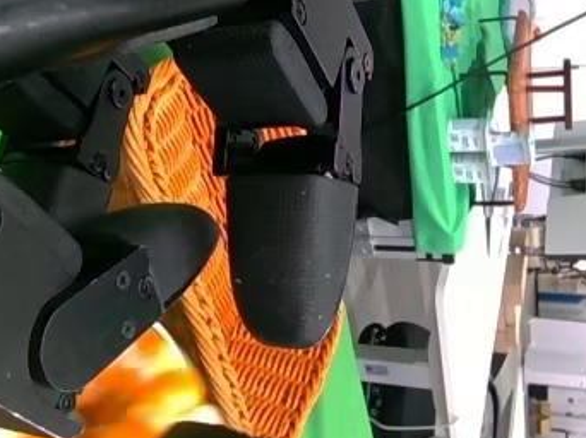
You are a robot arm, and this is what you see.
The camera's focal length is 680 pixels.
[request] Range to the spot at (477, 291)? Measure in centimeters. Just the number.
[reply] 148.7
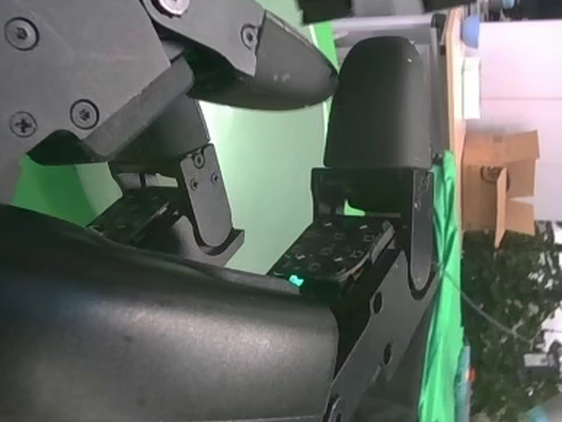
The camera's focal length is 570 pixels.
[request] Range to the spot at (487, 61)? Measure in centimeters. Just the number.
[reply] 231.2
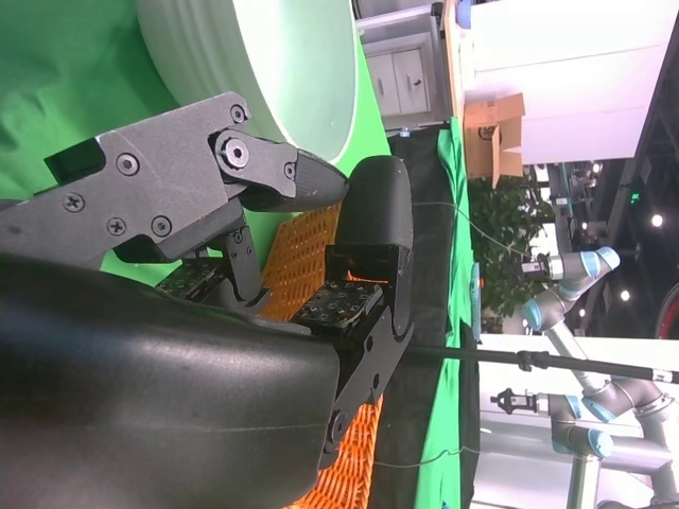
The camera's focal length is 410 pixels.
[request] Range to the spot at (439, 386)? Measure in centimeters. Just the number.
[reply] 88.7
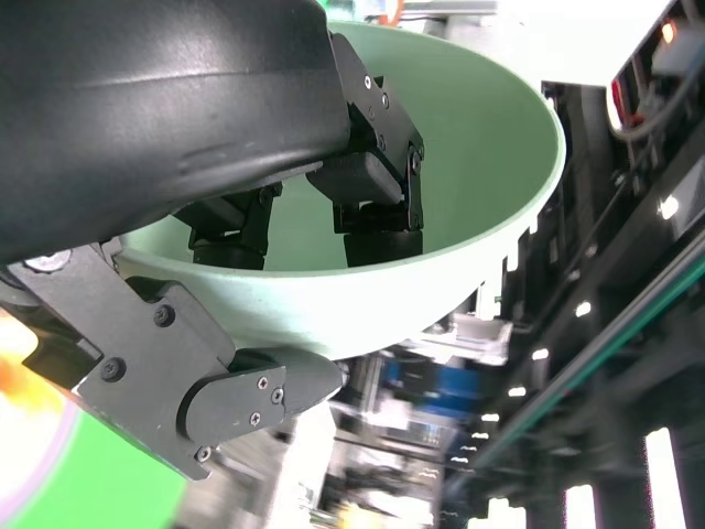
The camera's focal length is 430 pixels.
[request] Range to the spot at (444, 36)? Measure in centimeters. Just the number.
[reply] 131.5
